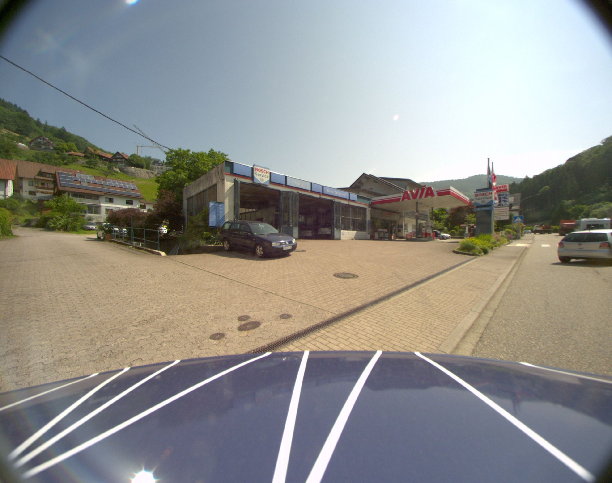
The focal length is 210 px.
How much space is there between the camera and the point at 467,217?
148 ft

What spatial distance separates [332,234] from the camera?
20.4 meters

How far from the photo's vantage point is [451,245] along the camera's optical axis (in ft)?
47.2

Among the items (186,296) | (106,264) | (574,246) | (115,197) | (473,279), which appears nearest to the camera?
(186,296)

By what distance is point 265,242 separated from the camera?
871 centimetres

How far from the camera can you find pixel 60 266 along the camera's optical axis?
7.27 m

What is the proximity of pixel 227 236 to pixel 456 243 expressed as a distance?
48.3 ft

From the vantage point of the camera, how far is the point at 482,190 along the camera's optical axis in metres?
16.7

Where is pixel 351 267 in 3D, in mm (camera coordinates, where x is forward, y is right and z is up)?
(7871, 1638, -860)

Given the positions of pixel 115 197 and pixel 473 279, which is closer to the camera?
pixel 473 279

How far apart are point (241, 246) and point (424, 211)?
3692cm

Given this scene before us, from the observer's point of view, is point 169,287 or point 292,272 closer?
point 169,287

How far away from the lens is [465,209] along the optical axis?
45185mm

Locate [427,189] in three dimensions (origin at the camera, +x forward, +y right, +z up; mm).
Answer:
(20250, 11387, 5079)

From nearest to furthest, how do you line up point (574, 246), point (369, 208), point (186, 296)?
point (186, 296), point (574, 246), point (369, 208)

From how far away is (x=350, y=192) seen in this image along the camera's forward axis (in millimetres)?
21752

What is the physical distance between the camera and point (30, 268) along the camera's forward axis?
22.5ft

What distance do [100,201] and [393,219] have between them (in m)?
65.5

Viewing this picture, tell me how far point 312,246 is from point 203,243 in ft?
20.8

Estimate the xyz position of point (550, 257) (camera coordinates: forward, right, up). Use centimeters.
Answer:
(1121, 1269, -73)

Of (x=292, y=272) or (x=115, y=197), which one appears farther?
(x=115, y=197)

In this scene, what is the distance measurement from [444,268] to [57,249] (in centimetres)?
1783

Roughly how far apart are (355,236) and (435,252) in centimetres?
1069
